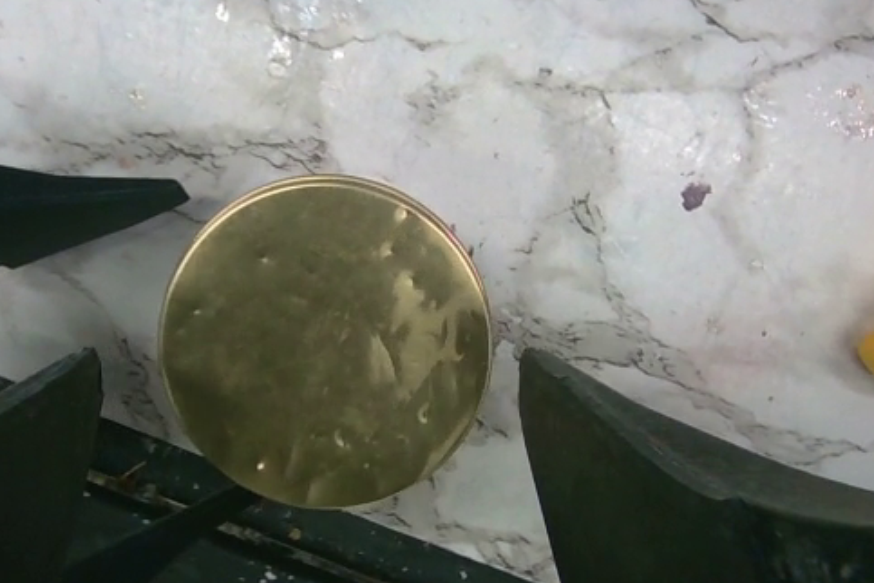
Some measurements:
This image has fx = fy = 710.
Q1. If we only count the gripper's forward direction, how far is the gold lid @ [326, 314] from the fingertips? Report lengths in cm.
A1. Close to 2.4 cm.

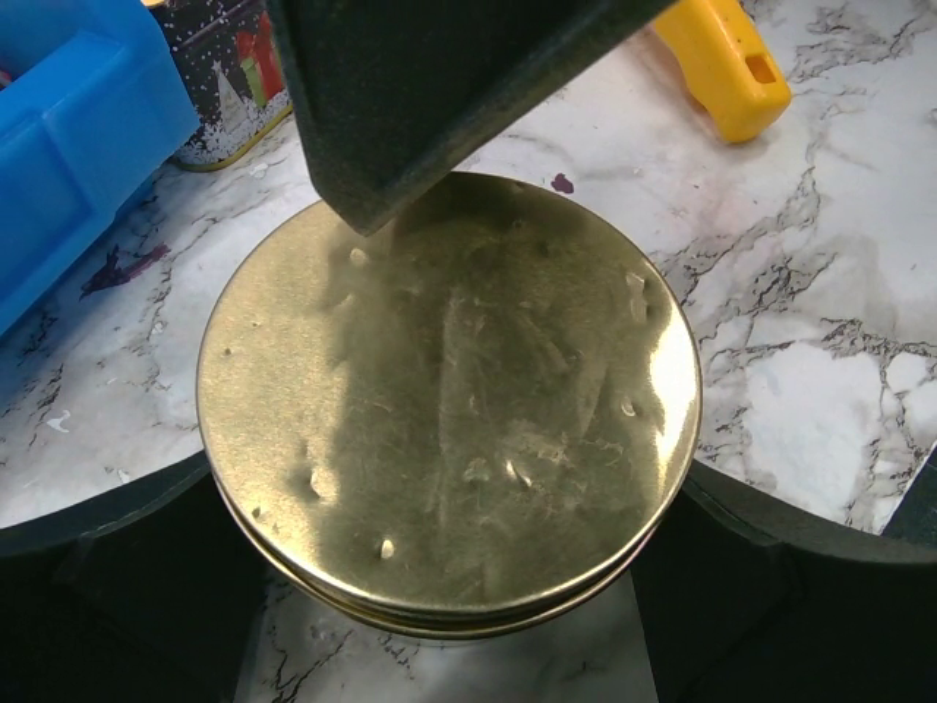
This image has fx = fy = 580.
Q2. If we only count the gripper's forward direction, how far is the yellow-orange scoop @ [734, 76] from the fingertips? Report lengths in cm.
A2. Close to 12.6 cm.

